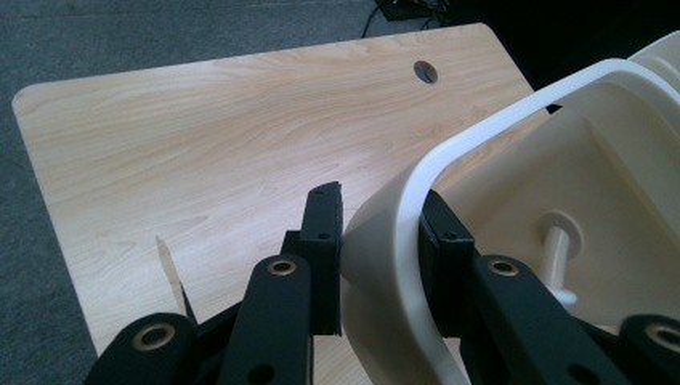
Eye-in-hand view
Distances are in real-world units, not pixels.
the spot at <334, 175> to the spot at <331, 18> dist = 1.23 m
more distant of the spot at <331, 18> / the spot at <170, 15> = The spot at <331, 18>
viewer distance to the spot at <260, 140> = 0.43 m
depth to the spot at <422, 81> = 0.58 m
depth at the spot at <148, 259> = 0.33 m
